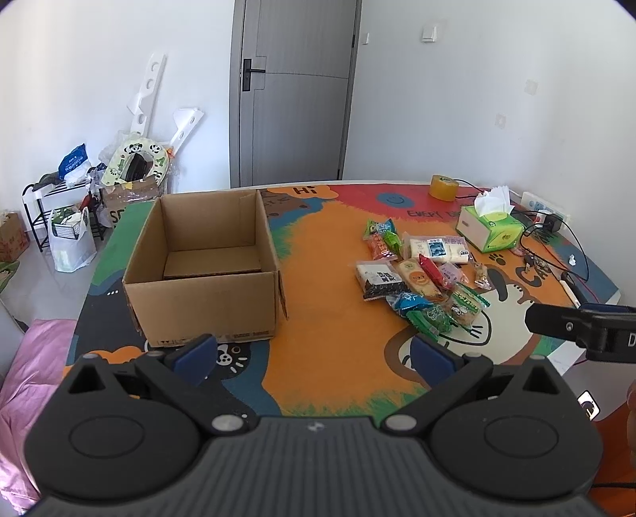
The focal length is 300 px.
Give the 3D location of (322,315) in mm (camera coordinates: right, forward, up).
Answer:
(9, 365, -61)

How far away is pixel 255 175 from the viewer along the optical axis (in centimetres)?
204.1

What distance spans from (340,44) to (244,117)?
85.5 centimetres

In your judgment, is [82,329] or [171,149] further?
[171,149]

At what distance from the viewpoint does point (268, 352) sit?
313mm

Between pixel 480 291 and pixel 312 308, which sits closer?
pixel 312 308

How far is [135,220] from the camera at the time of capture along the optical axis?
524mm

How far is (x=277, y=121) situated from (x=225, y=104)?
38.5 centimetres

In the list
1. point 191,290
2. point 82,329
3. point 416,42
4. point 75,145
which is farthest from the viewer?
point 75,145

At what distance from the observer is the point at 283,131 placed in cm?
191.4

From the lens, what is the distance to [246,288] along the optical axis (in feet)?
0.874

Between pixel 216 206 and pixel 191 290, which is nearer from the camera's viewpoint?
pixel 191 290

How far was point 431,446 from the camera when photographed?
0.051 m

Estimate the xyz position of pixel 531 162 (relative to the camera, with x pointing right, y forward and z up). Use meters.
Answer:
(0.740, 0.768, 0.355)

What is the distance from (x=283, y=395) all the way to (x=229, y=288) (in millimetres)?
117

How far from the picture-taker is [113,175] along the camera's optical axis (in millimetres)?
1360

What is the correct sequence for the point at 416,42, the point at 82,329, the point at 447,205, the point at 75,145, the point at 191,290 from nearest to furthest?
1. the point at 191,290
2. the point at 82,329
3. the point at 447,205
4. the point at 416,42
5. the point at 75,145

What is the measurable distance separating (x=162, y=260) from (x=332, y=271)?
25.1cm

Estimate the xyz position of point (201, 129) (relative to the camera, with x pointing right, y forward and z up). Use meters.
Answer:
(-0.745, 1.702, 0.900)

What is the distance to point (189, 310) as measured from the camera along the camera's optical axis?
0.265 meters

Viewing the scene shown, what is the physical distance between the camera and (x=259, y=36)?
4.767 ft

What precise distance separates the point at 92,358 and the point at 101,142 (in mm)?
2118

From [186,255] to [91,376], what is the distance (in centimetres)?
37.8
